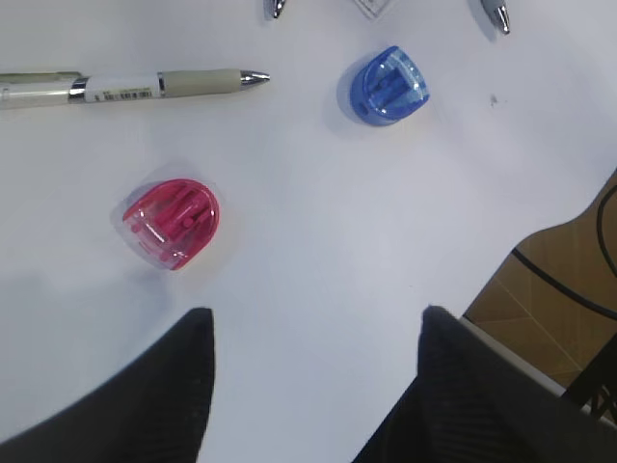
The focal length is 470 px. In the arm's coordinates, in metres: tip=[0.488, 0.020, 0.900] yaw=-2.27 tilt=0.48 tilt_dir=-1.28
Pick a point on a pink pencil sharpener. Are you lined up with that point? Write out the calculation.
Pink pencil sharpener: at (172, 222)
Going straight down, the gripper lands at: (245, 283)
Gap right in the picture ≈ -0.038 m
Gap up in the picture ≈ 0.031 m
Picture right, in the arm's axes = (cos(yaw), sin(yaw)) = (cos(-2.27), sin(-2.27)) = (-0.644, -0.765)
Picture up, in the arm's axes = (-sin(yaw), cos(yaw)) = (0.765, -0.644)
Move = gap right × picture right + gap up × picture up = -0.038 × (-0.644, -0.765) + 0.031 × (0.765, -0.644) = (0.048, 0.009) m
Goal = tip + move = (0.488, 0.020) + (0.048, 0.009) = (0.536, 0.029) m
Length of the move = √(0.048² + 0.009²) = 0.049 m
Lined up (within 0.02 m)? 0.049 ≥ 0.02, so no
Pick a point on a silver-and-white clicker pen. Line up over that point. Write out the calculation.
Silver-and-white clicker pen: at (22, 91)
Going straight down, the gripper lands at: (245, 283)
Gap right in the picture ≈ -0.102 m
Gap up in the picture ≈ 0.088 m
Picture right, in the arm's axes = (cos(yaw), sin(yaw)) = (cos(-2.27), sin(-2.27)) = (-0.644, -0.765)
Picture up, in the arm's axes = (-sin(yaw), cos(yaw)) = (0.765, -0.644)
Move = gap right × picture right + gap up × picture up = -0.102 × (-0.644, -0.765) + 0.088 × (0.765, -0.644) = (0.133, 0.021) m
Goal = tip + move = (0.488, 0.020) + (0.133, 0.021) = (0.621, 0.041) m
Length of the move = √(0.133² + 0.021²) = 0.135 m
Lined up already (within 0.02 m)? 0.135 ≥ 0.02, so no
